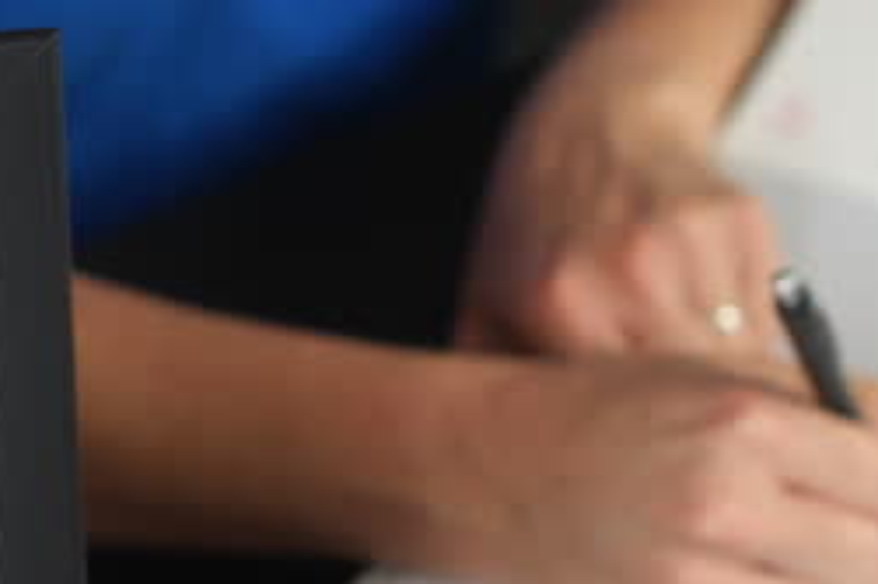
closer one (the black pen at (813, 344), the point at (547, 319)) ... black pen at (813, 344)
measured depth of the point at (442, 26) (feet) ... 5.1
measured distance the black pen at (813, 344) to the point at (435, 253) (feet) ... 0.9
estimated depth of the point at (344, 176) (feet) ... 4.6
depth reading for the point at (435, 253) (feet) ... 4.4
